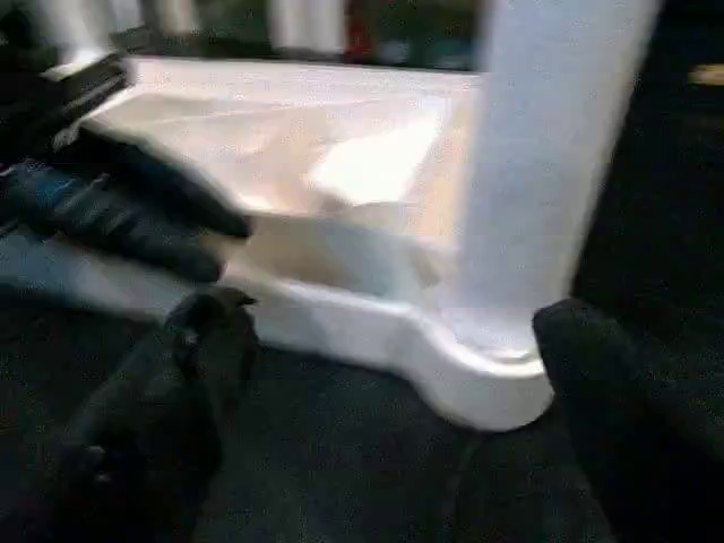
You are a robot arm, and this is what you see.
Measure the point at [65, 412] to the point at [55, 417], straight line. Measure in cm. Somewhere around 0.4 cm.
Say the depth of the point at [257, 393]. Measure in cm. About 20.5 cm from the camera.
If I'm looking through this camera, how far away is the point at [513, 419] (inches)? 7.2 in from the camera.
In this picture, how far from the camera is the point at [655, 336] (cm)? Close to 23.8 cm.
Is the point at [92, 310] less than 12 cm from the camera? no
